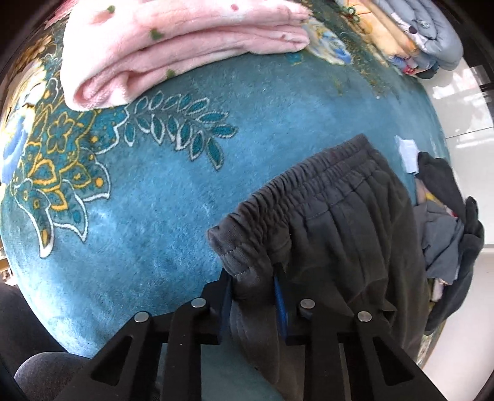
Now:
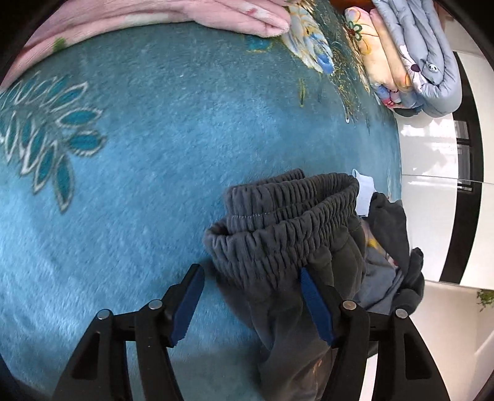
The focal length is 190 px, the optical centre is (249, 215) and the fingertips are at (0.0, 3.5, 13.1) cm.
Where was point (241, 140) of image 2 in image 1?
[313, 124]
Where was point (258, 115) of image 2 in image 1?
[316, 107]
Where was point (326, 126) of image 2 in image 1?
[363, 105]
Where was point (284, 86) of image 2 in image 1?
[324, 83]
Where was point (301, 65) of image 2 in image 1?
[327, 64]
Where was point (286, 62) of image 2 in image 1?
[317, 65]
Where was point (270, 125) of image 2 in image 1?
[326, 112]
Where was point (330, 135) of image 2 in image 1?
[369, 111]
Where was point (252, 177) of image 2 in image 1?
[326, 145]
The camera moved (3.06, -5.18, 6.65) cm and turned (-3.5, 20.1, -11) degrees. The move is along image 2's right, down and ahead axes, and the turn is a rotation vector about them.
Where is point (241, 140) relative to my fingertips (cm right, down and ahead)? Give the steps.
Same point in image 1: (313, 124)
Lens distortion: too large to triangulate
Depth ≈ 13.9 cm
Right of the camera ≈ -0.6 cm
Down from the camera ≈ -5.8 cm
From the fingertips = (right, down, depth) - fingertips = (-0.6, -5.8, 13.9) - (0.0, 3.5, 13.1) = (-0.6, -9.3, 0.8) cm
Between the fingers? no
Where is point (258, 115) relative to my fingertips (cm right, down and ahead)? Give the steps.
Same point in image 1: (316, 107)
Lens distortion: too large to triangulate
Depth ≈ 14.8 cm
Right of the camera ≈ 0.7 cm
Down from the camera ≈ -8.7 cm
From the fingertips = (right, down, depth) - fingertips = (0.7, -8.7, 14.8) - (0.0, 3.5, 13.1) = (0.7, -12.2, 1.7) cm
Between the fingers? no
